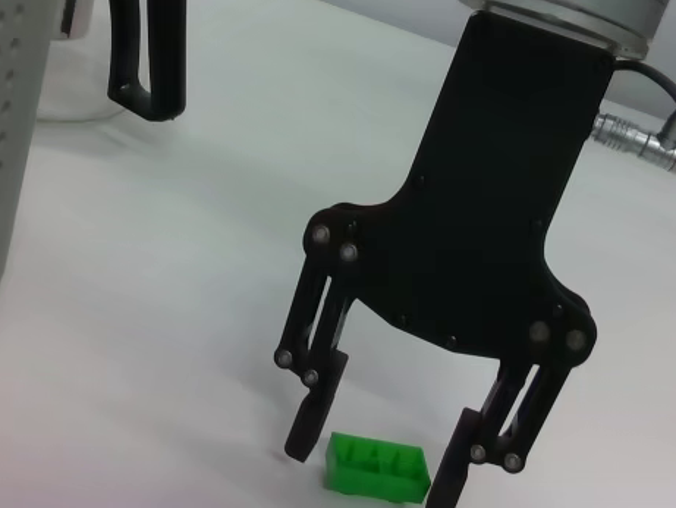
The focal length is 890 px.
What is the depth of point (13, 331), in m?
0.32
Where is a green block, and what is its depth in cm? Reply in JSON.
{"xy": [374, 467], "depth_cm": 28.7}
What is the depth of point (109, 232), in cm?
39.2
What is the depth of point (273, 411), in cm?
31.5
